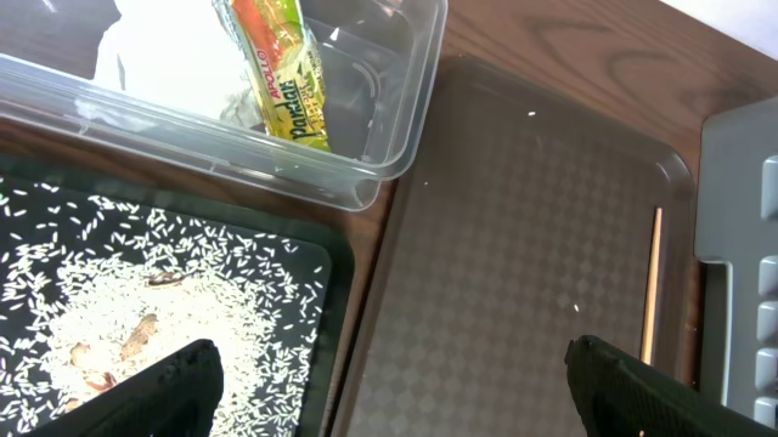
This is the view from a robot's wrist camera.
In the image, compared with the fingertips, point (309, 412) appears lower.
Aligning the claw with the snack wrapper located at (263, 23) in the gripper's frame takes 8.4 cm left and 7.4 cm up.
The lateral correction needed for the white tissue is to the left.
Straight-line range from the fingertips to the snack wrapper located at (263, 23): 24.2 cm.
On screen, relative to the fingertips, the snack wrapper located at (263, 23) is higher.
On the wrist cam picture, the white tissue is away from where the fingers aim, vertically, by 5.2 cm up.
